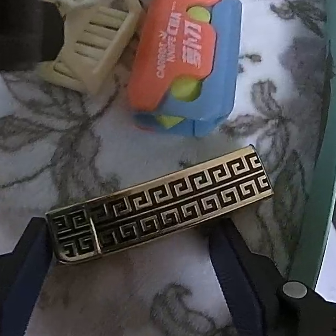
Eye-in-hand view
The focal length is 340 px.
<question>How wide should I open the fingers to get around the black-and-gold patterned bar located at (x=162, y=204)?</question>
<answer>about 0.8 inches</answer>
<question>How far back from the lens is the teal-rimmed white box located at (x=333, y=77)?</question>
<answer>about 4.6 inches</answer>
<question>Please tell me the depth of the black-and-gold patterned bar located at (x=162, y=204) as seen from the camera.</question>
<answer>about 4.5 inches</answer>
